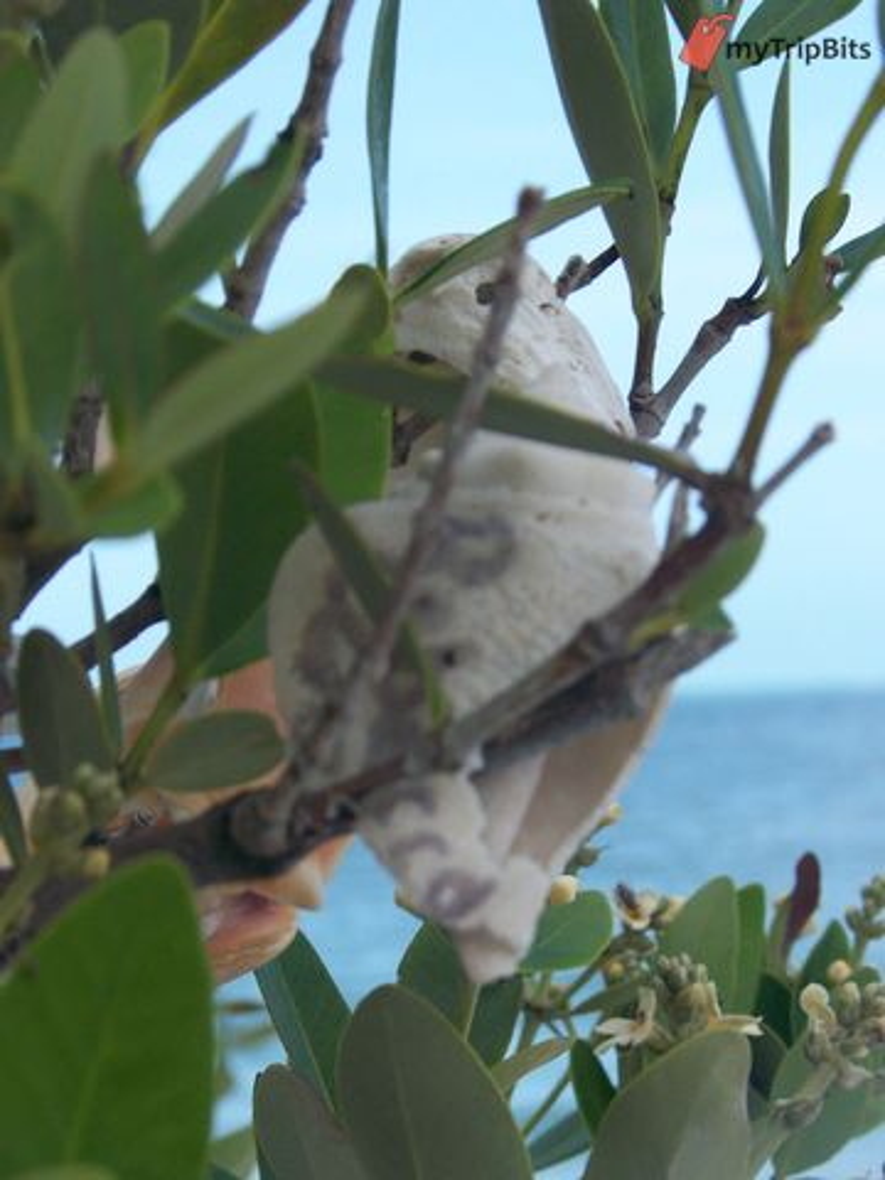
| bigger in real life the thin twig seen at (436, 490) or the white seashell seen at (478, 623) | The white seashell. |
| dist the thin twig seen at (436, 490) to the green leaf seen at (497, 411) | 4 cm. |
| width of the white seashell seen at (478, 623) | 8 cm. |
